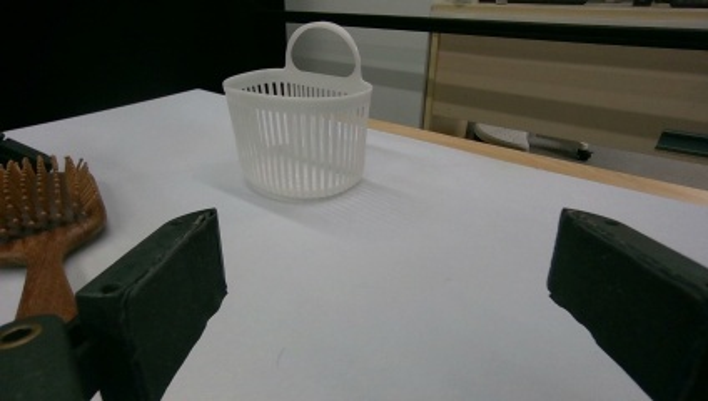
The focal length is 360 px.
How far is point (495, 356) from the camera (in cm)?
19.3
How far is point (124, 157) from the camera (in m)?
0.416
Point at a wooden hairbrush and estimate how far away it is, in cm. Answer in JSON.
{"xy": [52, 211], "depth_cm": 27.8}
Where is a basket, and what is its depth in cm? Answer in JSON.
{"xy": [298, 111], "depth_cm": 28.7}
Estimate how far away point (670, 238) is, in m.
0.286
